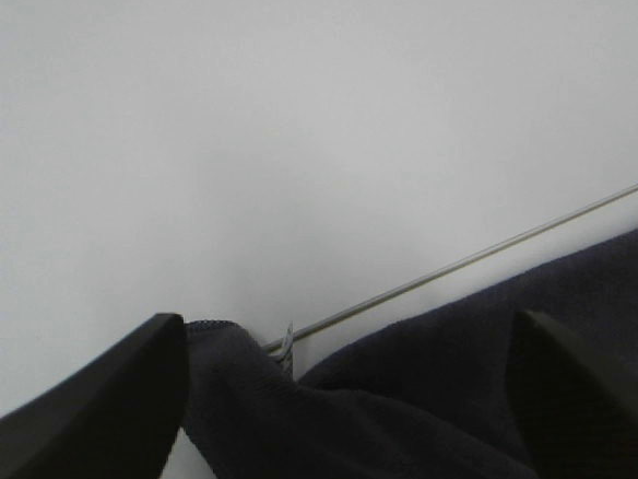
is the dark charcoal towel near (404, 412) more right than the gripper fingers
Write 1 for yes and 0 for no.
1

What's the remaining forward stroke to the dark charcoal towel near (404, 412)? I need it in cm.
7.3

